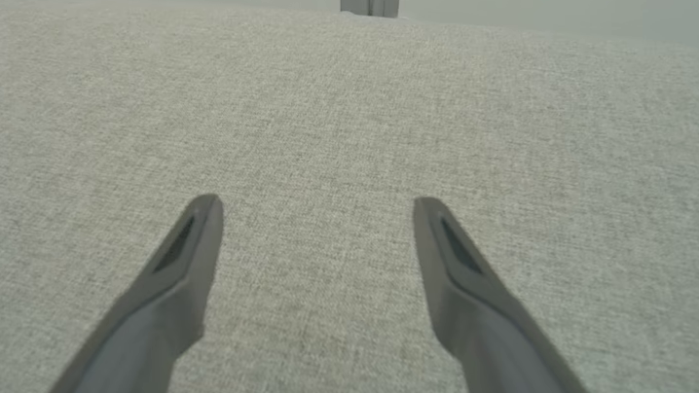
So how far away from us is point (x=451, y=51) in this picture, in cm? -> 27.0 cm
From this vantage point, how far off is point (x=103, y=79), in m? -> 0.234 m
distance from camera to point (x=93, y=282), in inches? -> 5.8 in
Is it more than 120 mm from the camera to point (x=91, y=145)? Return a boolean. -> True
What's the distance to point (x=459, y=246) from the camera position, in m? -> 0.094 m
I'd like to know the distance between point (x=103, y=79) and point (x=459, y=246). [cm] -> 21.5 cm
